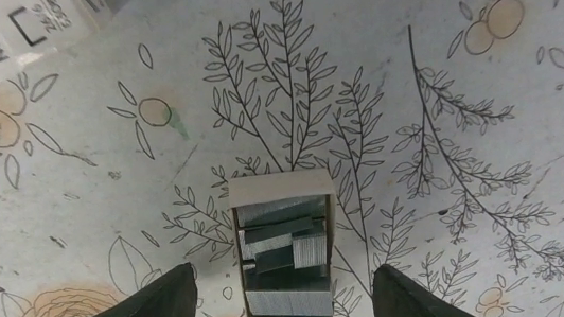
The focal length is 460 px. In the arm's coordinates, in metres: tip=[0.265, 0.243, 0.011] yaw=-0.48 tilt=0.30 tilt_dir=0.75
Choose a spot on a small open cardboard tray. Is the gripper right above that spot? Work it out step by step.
Small open cardboard tray: pixel (285, 258)
Going straight down, the gripper lands at: (282, 271)
Gap right in the image ≈ 0.000 m
Gap up in the image ≈ 0.010 m
Image right, in the arm's axes = (cos(yaw), sin(yaw)) = (cos(-0.48), sin(-0.48)) = (0.887, -0.462)
Image up, in the arm's axes = (-sin(yaw), cos(yaw)) = (0.462, 0.887)
Move = gap right · image right + gap up · image up = 0.000 · (0.887, -0.462) + 0.010 · (0.462, 0.887) = (0.005, 0.009) m
New position = tip + move = (0.265, 0.243) + (0.005, 0.009) = (0.270, 0.252) m
Distance to move = √(0.005² + 0.009²) = 0.010 m
Lined up (within 0.02 m)? 0.010 < 0.02, so yes
